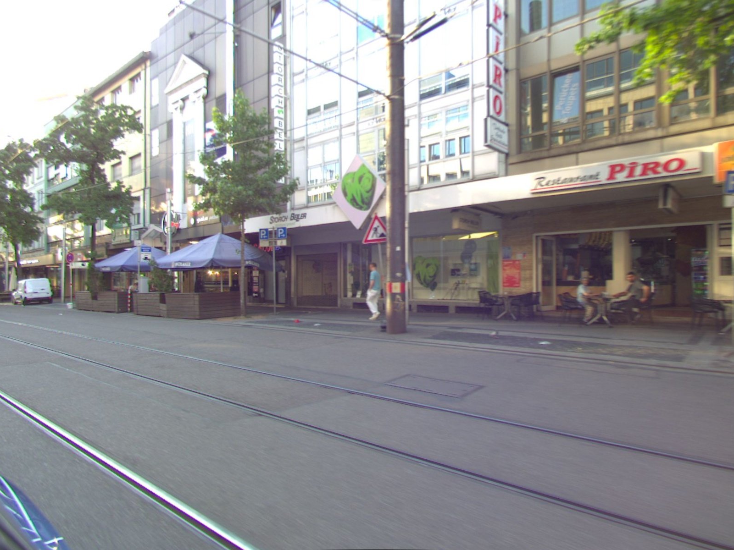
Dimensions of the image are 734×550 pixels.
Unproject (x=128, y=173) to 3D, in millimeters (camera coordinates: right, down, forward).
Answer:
(-17664, -7328, 34429)

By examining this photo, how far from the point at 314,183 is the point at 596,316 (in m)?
13.0

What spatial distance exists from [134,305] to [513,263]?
18.2 metres

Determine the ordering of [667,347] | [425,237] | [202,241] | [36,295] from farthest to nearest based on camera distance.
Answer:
[36,295], [202,241], [425,237], [667,347]

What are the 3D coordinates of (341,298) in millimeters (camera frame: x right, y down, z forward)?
(-1074, 983, 19671)

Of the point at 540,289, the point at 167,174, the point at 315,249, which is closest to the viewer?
the point at 540,289

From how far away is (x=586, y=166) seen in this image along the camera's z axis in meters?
10.4

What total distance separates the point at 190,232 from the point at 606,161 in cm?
1946

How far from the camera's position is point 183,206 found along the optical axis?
1134 inches

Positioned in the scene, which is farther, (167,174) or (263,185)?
(167,174)

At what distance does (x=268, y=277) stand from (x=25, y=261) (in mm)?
32548

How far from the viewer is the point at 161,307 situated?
19199mm

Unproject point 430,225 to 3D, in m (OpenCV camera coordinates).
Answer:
(2.34, -1.75, 16.73)

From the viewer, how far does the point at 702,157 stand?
8.91 meters

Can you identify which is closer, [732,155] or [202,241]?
[732,155]

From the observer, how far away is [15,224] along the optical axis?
3544 centimetres

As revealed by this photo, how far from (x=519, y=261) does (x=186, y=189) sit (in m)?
21.9

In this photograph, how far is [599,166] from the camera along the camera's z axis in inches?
400

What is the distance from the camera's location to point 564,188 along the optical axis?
10.8 metres

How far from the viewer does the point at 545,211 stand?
1369 cm

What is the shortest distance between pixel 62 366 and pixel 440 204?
9.64 metres

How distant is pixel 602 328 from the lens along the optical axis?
36.6ft

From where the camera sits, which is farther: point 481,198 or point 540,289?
point 540,289
